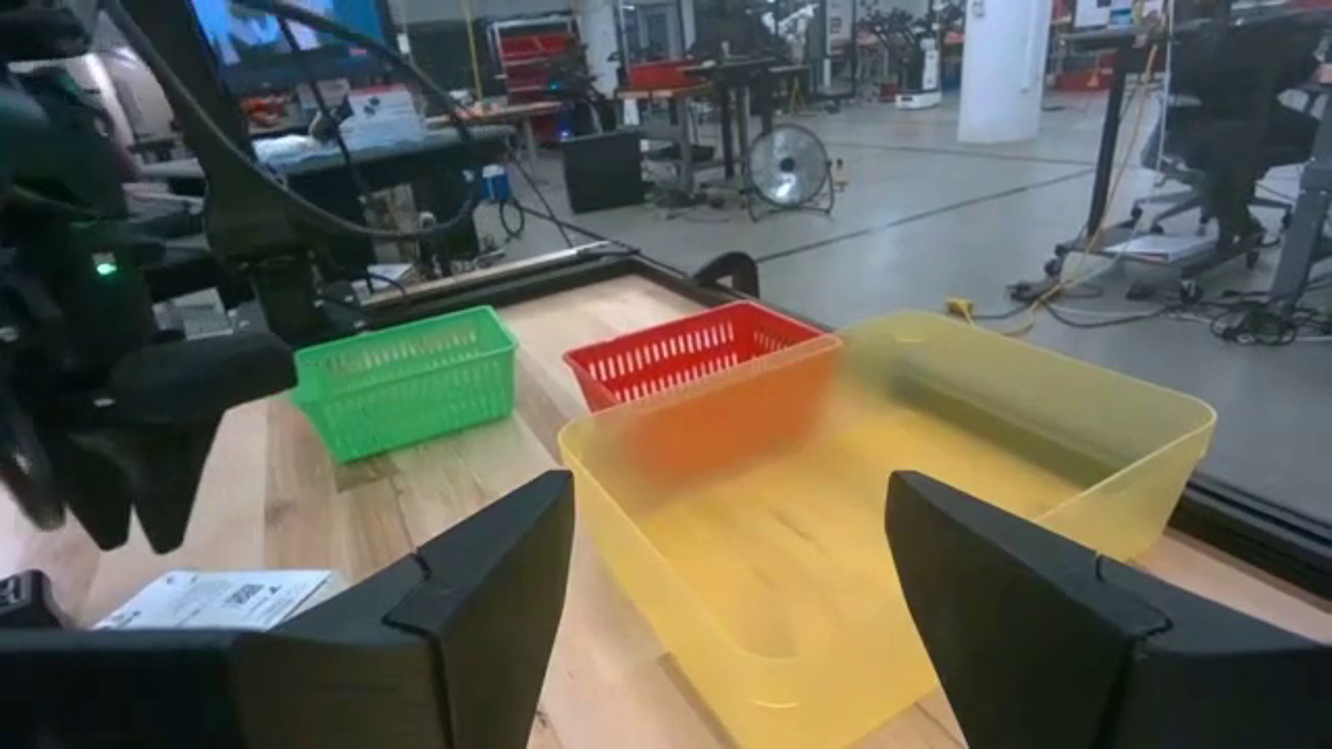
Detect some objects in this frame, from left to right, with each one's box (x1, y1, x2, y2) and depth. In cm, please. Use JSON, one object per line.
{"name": "white labeled package", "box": [96, 570, 333, 630], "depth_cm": 30.8}
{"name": "green plastic basket", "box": [291, 306, 516, 462], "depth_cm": 45.4}
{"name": "yellow plastic bin", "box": [560, 312, 1215, 749], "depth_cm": 32.3}
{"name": "black electronic device", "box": [562, 129, 645, 214], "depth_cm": 482.4}
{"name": "red plastic basket", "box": [564, 302, 822, 412], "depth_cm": 48.0}
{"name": "red plastic basket", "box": [629, 60, 701, 89], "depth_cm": 449.3}
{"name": "silver floor fan", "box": [745, 125, 835, 221], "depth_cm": 445.0}
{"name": "black office chair", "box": [1130, 108, 1309, 235], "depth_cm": 258.9}

